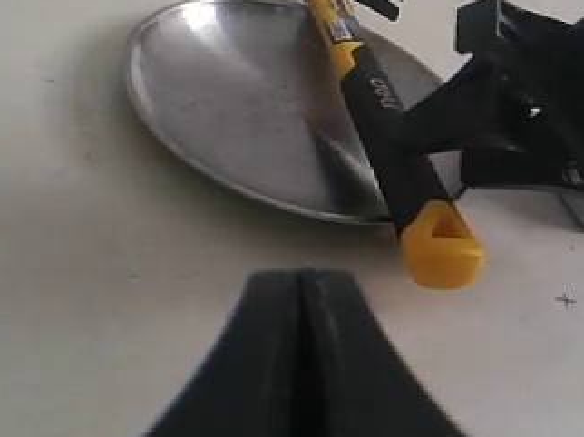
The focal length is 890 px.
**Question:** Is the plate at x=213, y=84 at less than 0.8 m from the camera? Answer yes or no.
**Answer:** yes

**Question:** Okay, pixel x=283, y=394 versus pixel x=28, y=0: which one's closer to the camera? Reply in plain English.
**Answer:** In this photo, of pixel x=283, y=394 and pixel x=28, y=0, the one closer to the camera is pixel x=283, y=394.

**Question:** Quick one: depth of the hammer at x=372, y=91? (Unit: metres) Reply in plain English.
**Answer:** The hammer at x=372, y=91 appears at a camera distance of 0.466 m.

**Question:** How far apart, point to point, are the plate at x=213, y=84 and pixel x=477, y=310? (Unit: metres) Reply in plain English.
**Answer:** The real-world distance between the plate at x=213, y=84 and pixel x=477, y=310 is approximately 0.190 m.

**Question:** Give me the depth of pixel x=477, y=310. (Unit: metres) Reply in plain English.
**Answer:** The estimated depth of pixel x=477, y=310 from the camera is 0.421 m.

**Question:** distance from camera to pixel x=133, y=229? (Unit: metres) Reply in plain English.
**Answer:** From where the picture was taken, pixel x=133, y=229 is about 0.398 m away.

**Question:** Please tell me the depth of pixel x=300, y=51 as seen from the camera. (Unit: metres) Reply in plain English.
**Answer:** From where the picture was taken, pixel x=300, y=51 is about 0.539 m away.

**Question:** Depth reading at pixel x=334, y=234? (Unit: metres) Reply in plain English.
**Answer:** The z-distance from the camera to pixel x=334, y=234 is 0.433 m.

